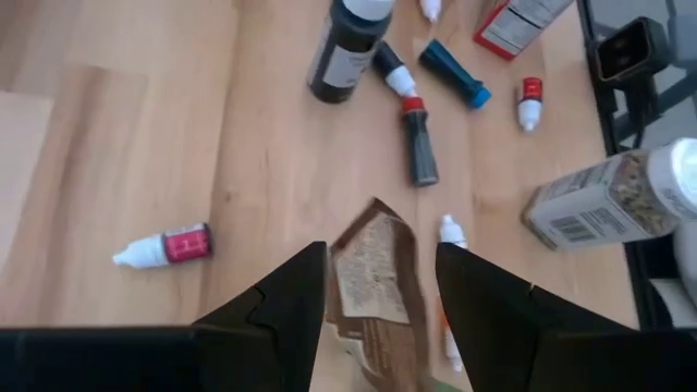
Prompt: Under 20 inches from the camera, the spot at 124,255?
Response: yes

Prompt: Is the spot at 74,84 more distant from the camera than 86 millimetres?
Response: yes

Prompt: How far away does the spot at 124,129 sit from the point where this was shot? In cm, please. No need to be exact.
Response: 21 centimetres

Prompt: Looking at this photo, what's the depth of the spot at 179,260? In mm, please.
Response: 189 millimetres

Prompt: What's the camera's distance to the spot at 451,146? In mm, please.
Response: 276 millimetres

